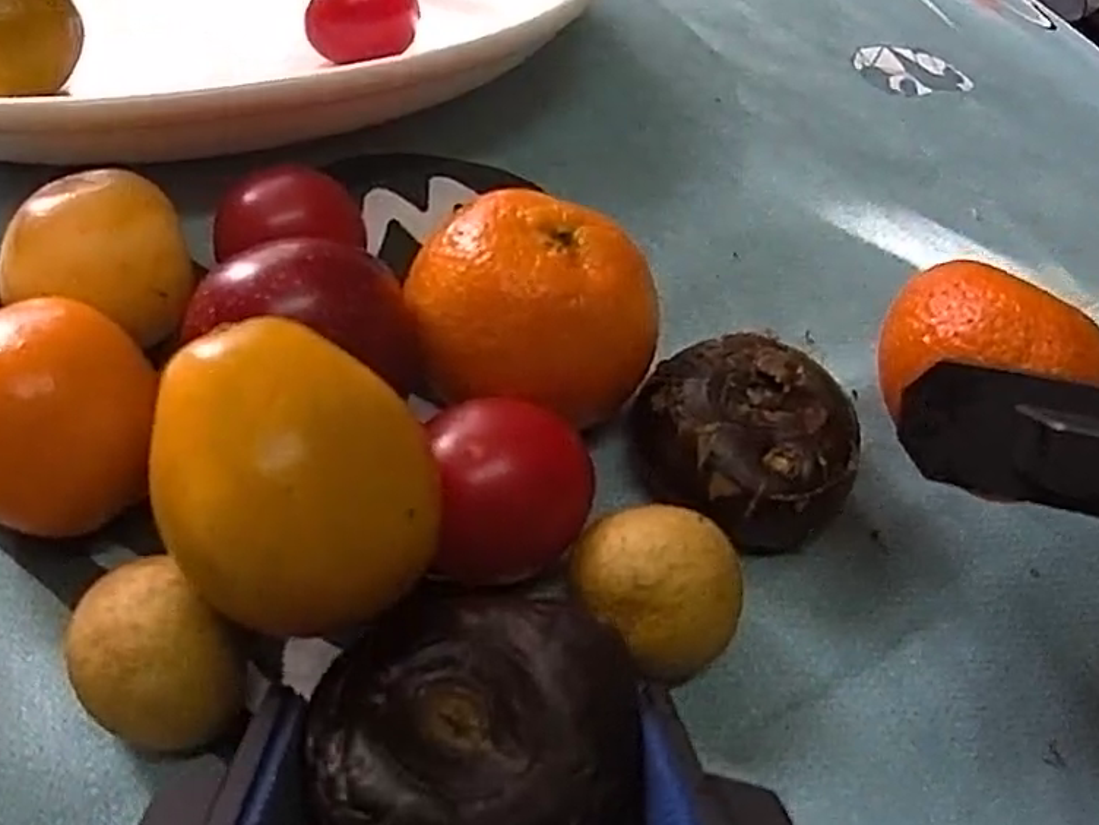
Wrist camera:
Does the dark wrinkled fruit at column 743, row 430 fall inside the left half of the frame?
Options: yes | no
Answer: no
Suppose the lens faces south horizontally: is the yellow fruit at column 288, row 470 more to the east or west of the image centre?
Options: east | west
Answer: east
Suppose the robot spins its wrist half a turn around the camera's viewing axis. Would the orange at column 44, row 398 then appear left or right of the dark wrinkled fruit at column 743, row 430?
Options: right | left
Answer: right
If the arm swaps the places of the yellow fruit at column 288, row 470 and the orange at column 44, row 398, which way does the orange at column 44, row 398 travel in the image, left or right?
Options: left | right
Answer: right
